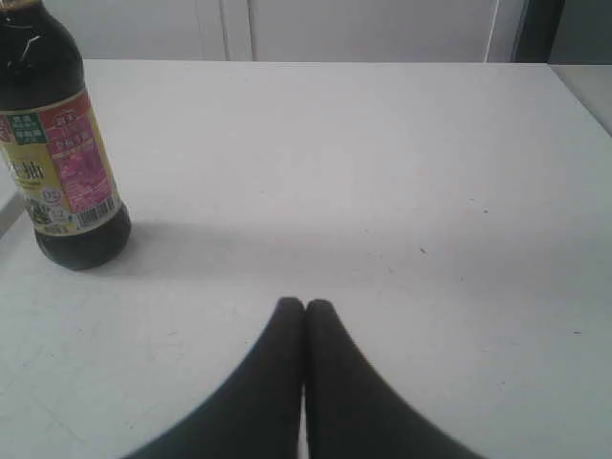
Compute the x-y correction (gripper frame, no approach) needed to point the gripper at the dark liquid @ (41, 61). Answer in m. 0.147m to the left, then 0.056m up
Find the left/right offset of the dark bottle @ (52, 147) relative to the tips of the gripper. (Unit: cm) 15.4cm to the left
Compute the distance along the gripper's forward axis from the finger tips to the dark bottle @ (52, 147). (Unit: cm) About 19.1cm
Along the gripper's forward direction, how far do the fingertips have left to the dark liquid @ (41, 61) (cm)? About 18.3cm
